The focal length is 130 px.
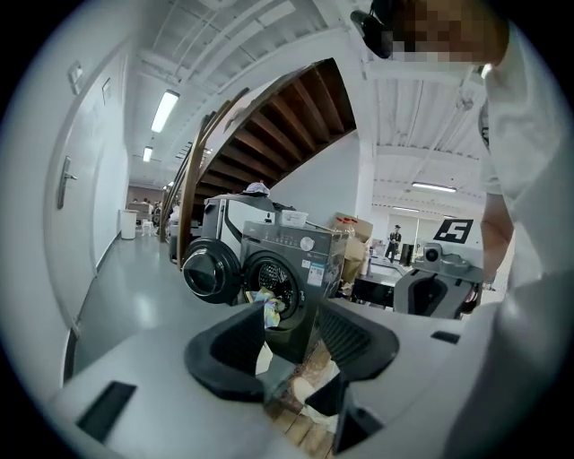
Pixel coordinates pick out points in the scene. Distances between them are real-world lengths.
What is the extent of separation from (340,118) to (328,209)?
1453mm

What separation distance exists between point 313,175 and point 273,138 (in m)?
0.904

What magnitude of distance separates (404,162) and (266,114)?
3005 millimetres

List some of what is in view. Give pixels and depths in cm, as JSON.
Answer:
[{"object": "dark grey front-loading washing machine", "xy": [315, 260], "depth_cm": 60.6}]

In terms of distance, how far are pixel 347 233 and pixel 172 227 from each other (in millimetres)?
2508

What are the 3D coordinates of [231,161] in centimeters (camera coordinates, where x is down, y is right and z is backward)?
(-100.4, -82.2, -177.8)

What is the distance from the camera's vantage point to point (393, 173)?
292.7 cm

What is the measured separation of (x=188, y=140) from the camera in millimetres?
2544

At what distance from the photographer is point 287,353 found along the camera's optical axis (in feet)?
2.255

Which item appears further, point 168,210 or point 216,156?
point 168,210

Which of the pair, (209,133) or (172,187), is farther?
(172,187)

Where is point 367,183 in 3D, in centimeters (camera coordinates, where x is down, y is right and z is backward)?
(-97.6, 164.8, -249.7)

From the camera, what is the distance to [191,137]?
8.047 feet

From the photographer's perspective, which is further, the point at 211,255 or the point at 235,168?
the point at 235,168

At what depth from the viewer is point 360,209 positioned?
251.0 cm

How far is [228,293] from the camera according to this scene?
843 millimetres

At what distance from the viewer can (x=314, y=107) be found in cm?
133.8

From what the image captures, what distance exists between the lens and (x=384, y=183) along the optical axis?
3.622 meters
